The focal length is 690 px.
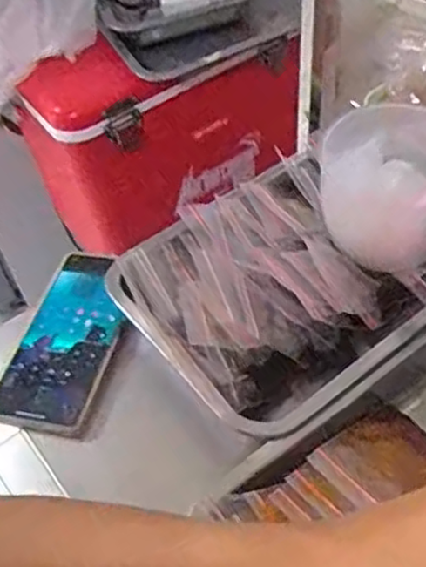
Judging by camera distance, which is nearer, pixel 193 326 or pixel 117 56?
pixel 193 326

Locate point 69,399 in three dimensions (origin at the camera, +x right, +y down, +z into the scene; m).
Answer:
(-0.107, 0.086, 0.524)

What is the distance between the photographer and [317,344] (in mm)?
500

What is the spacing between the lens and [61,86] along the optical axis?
0.77 meters

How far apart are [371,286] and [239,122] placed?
43.7cm

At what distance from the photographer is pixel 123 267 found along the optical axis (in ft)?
1.83

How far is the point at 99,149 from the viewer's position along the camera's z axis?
96.0 cm

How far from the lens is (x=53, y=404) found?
1.712ft

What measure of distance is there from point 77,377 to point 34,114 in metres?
0.37

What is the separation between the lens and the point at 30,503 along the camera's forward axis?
33.5 centimetres

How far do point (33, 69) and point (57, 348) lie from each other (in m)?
0.39

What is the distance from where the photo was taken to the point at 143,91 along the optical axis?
0.75 m

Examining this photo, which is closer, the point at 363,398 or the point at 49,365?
the point at 363,398

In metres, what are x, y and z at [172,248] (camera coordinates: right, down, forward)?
(-0.034, -0.029, 0.576)

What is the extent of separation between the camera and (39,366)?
0.54 m

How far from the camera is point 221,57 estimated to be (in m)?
0.76

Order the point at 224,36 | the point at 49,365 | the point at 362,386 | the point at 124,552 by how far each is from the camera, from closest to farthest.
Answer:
1. the point at 124,552
2. the point at 362,386
3. the point at 49,365
4. the point at 224,36

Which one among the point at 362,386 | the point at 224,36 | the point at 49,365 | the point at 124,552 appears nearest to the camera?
the point at 124,552

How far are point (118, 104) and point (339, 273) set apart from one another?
358mm

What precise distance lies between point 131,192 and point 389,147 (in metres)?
0.54

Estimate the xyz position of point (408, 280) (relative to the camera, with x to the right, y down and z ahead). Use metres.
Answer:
(0.157, -0.003, 0.547)

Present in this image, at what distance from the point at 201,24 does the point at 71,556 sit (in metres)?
0.65
